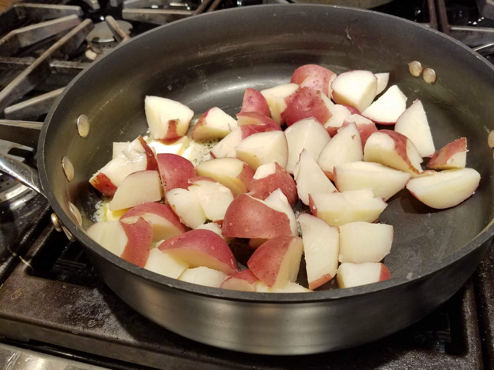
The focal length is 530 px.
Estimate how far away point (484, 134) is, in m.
0.425
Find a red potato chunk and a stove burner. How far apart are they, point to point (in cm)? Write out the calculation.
Red potato chunk: pixel (201, 250), depth ≈ 34.8 cm
Stove burner: pixel (106, 32), depth ≈ 55.9 cm
Gap in the image plane ≈ 23.5 cm
Depth gap = 55.9 - 34.8 = 21.1 cm
Straight-line distance = √(gap in the image plane² + depth gap²) = √(23.5² + 21.1²) = 31.6 cm
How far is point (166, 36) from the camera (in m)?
0.480
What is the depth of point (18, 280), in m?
0.388
